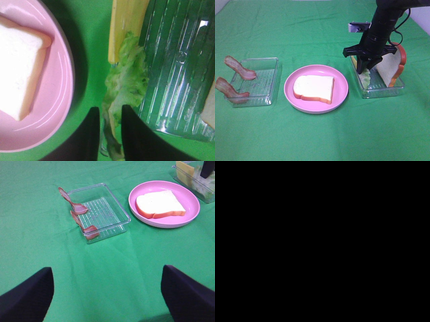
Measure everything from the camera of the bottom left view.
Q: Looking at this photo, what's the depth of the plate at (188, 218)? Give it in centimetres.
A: 48.6 centimetres
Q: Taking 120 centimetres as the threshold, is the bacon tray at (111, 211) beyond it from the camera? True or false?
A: false
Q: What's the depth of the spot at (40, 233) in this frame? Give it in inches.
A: 18.6 inches
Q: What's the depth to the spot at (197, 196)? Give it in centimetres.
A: 57.1 centimetres
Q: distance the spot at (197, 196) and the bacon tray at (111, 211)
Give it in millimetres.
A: 302 millimetres
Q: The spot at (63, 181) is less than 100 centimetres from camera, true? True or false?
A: true
